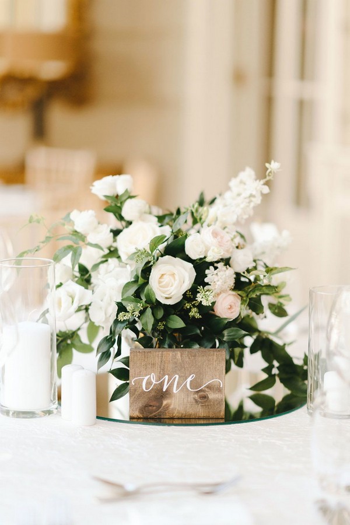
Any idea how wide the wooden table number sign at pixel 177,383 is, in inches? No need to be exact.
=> Maybe 6 in.
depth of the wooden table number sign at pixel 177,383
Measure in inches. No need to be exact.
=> 62 in or so.
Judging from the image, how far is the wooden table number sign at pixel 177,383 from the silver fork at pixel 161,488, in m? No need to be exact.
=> Somewhere around 0.26 m.
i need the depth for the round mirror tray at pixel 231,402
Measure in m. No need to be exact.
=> Roughly 1.68 m.
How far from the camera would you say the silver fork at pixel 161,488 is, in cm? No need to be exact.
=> It's about 134 cm away.
